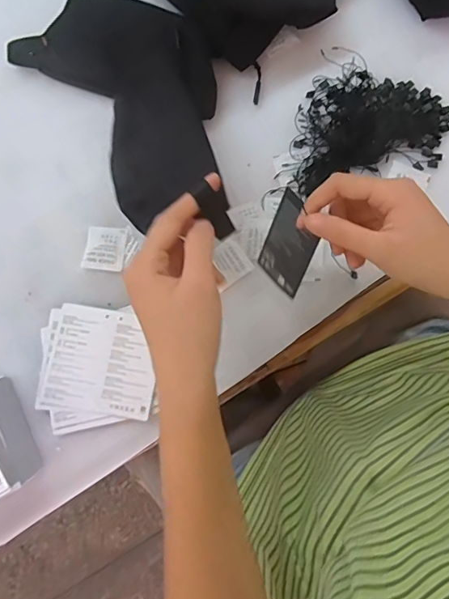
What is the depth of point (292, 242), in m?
0.383
